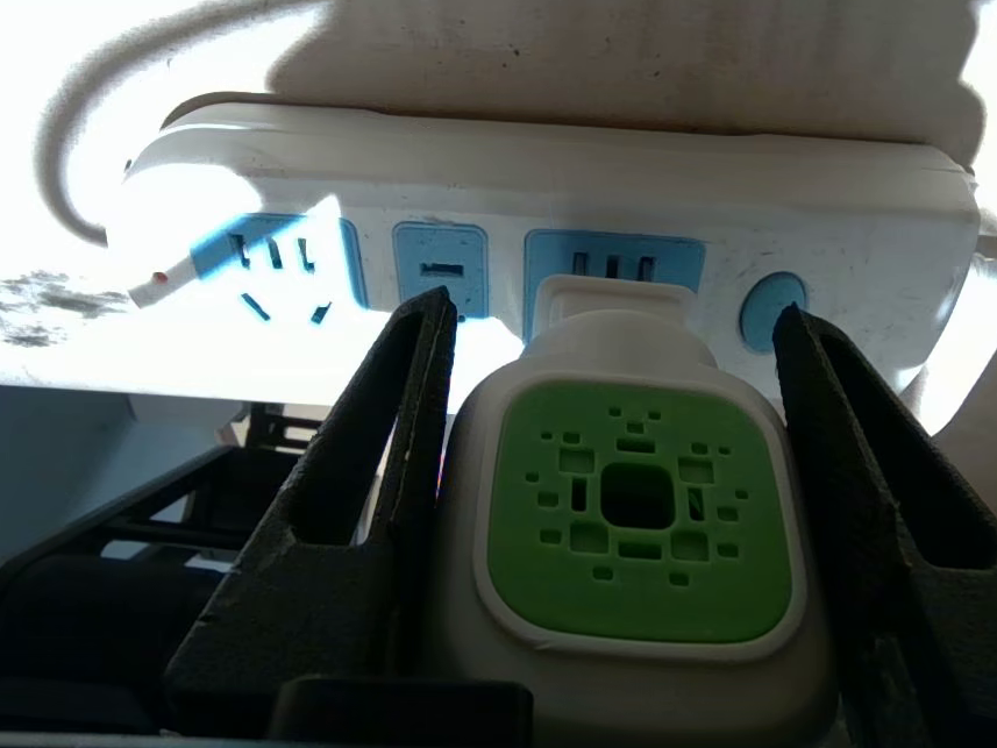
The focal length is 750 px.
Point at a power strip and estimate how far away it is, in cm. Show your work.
Pixel: (469, 206)
Edge pixels: (110, 237), (958, 290)
Span in the image = √((958 − 110)² + (290 − 237)²) = 850 px
True span ≈ 17.5 cm
Distance from the camera = focal length × true span ÷ span in the image = 750 × 17.5 ÷ 850 = 15.4 cm
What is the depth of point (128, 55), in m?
0.148
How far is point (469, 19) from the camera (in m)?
0.142
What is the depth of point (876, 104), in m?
0.149
